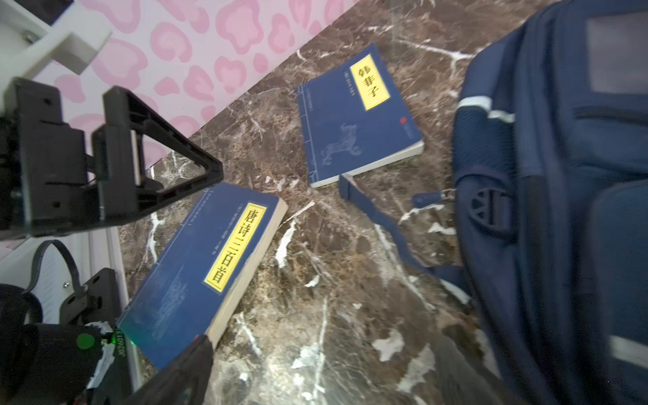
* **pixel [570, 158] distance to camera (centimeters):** 15
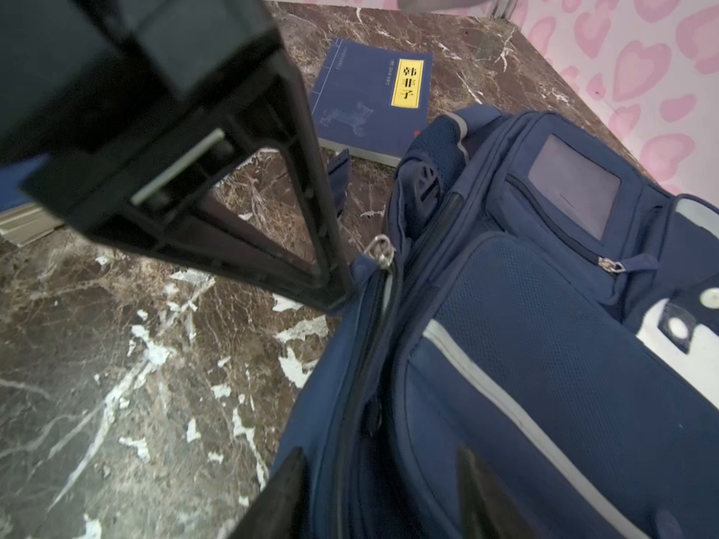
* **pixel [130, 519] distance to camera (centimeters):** 16
